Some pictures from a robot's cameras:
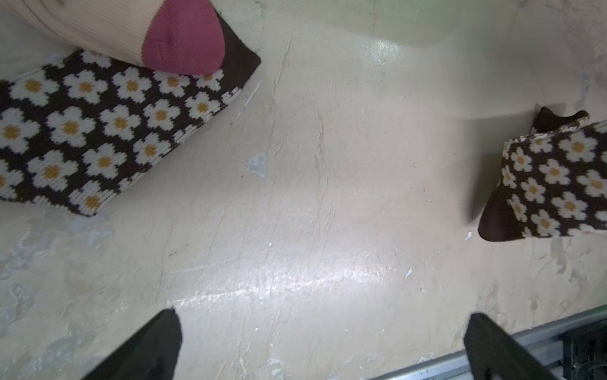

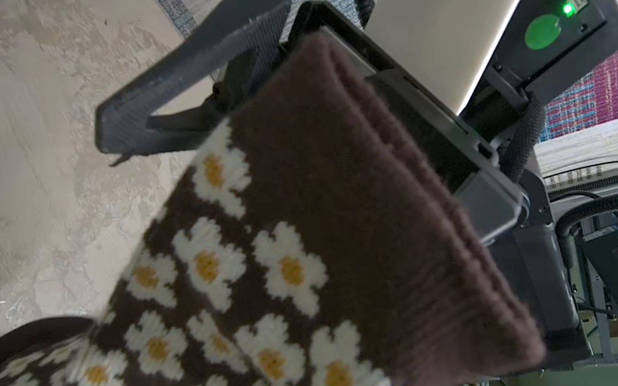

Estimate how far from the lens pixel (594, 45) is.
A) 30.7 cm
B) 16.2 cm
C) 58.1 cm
B) 16.2 cm
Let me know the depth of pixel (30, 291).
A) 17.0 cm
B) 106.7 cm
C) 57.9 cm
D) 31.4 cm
D) 31.4 cm
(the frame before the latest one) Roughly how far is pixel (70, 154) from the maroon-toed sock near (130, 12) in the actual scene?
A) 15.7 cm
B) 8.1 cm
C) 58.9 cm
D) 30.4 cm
B) 8.1 cm
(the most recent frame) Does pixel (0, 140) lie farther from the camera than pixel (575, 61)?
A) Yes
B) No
A) Yes
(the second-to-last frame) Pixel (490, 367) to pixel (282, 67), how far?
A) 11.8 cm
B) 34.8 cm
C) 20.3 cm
C) 20.3 cm
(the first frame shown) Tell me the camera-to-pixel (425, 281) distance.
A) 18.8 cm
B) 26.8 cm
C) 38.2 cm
B) 26.8 cm
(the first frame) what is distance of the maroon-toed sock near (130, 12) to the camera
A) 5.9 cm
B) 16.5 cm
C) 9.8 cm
B) 16.5 cm
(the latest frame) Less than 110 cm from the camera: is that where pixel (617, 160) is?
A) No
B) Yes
B) Yes
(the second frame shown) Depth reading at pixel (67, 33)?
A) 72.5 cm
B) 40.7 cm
B) 40.7 cm
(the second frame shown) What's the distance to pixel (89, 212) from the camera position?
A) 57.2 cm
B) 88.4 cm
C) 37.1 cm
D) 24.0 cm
C) 37.1 cm
